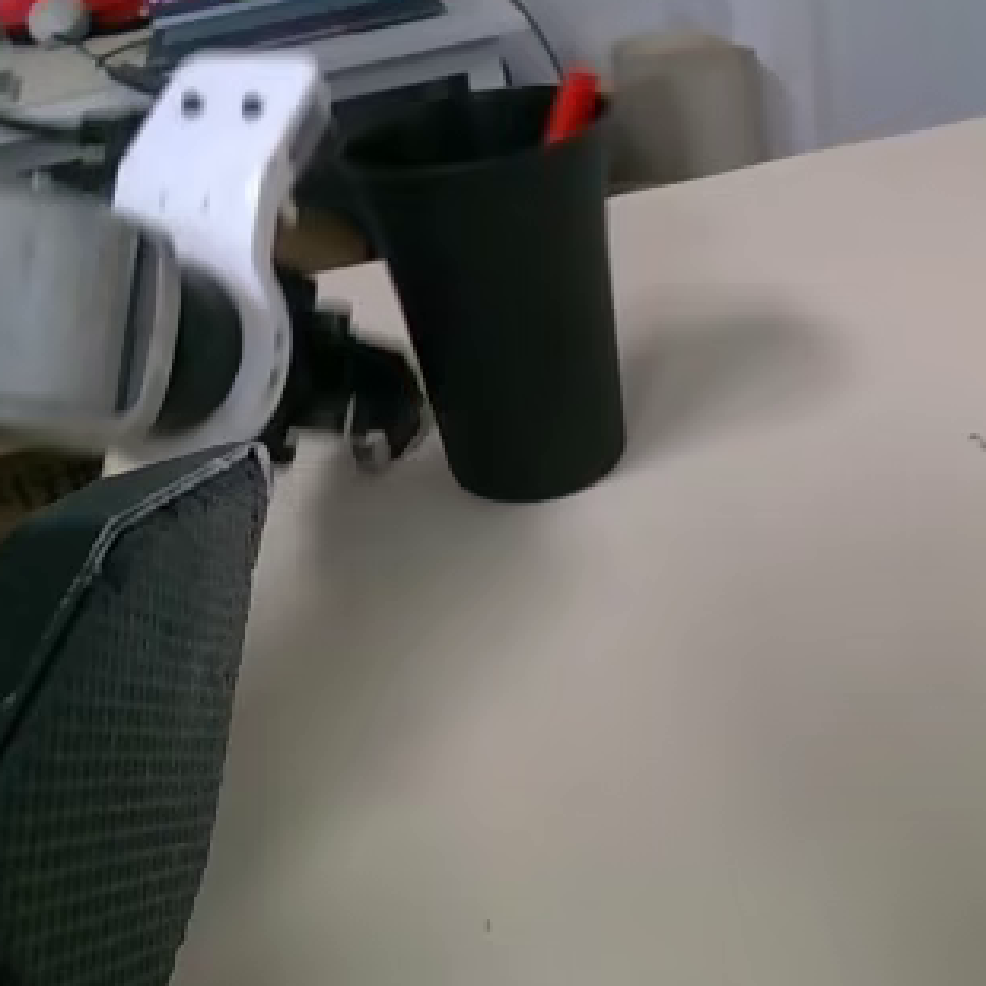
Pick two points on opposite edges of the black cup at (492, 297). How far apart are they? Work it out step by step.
Actual size ~ 6.3 cm
Opposite edges: (401, 303), (610, 290)
Apparent size = sqrt((610 - 401)**2 + (303 - 290)**2) = 209 px
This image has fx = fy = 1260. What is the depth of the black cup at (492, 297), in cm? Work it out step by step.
Depth = focal length * actual size / apparent size = 1260 * 6.3 / 209 = 38.0 cm
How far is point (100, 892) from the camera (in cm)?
6.8
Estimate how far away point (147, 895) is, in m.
0.074
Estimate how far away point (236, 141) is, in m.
0.341
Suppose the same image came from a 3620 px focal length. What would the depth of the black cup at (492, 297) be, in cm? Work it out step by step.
Depth = focal length * actual size / apparent size = 3620 * 6.3 / 209 = 109.1 cm
